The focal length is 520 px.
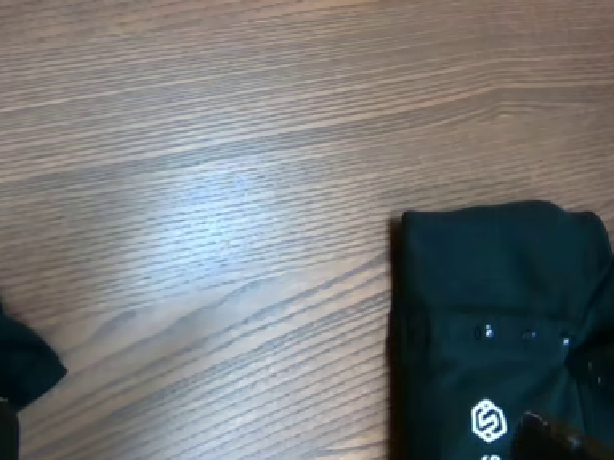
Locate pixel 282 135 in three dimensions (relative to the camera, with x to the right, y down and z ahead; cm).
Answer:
(-1.7, -6.4, 35.7)

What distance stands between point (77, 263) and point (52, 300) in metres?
0.026

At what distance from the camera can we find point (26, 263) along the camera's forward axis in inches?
11.76

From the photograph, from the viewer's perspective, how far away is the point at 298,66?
36.6 centimetres

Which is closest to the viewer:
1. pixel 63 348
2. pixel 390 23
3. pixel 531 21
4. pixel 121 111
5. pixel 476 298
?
pixel 63 348

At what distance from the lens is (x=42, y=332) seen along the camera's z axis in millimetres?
298

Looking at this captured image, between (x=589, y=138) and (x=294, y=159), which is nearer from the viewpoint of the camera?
(x=294, y=159)

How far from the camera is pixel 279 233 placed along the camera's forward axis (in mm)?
350

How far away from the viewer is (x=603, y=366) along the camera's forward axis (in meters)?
0.361

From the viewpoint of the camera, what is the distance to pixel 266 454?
0.334m

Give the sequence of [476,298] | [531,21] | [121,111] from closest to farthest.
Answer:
[121,111] → [476,298] → [531,21]

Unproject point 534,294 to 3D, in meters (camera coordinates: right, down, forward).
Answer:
(0.155, 0.044, 0.367)

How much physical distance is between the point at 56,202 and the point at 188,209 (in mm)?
80

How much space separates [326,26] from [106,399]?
0.291m

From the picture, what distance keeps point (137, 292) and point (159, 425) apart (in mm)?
84

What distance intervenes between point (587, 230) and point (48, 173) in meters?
0.366

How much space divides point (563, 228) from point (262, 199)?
21.2 cm

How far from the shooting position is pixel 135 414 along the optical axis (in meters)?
0.310

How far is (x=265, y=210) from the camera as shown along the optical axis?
349 millimetres

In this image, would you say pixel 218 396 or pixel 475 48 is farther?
pixel 475 48

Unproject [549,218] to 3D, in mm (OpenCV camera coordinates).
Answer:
(168, -8, 377)

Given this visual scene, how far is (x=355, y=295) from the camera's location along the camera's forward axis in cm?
36.3
